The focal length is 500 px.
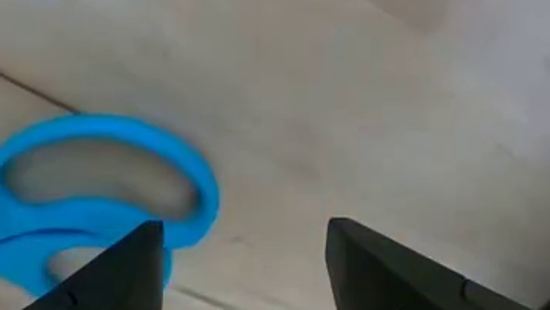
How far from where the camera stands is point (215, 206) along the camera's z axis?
0.12m

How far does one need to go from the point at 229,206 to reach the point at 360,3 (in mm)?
60

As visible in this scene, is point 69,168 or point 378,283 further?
point 69,168

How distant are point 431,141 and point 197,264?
71 millimetres

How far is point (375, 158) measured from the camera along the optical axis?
131 millimetres

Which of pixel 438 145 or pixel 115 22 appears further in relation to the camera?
pixel 438 145

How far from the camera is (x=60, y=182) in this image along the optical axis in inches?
4.65

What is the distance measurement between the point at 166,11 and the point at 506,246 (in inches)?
4.54

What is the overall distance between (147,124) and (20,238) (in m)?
0.05

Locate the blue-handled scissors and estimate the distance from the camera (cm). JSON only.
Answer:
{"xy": [54, 209], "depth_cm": 11.7}

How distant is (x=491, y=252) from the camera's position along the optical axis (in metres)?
0.15

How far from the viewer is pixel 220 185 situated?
128 mm

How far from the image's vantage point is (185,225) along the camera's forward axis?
12.6 cm

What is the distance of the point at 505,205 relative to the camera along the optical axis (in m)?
0.14

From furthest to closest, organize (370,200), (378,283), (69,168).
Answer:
(370,200) → (69,168) → (378,283)

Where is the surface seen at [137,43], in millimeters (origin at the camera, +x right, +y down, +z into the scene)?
(-31, -25, 108)

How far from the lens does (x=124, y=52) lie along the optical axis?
108 millimetres

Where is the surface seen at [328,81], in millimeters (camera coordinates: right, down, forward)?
(12, -17, 118)
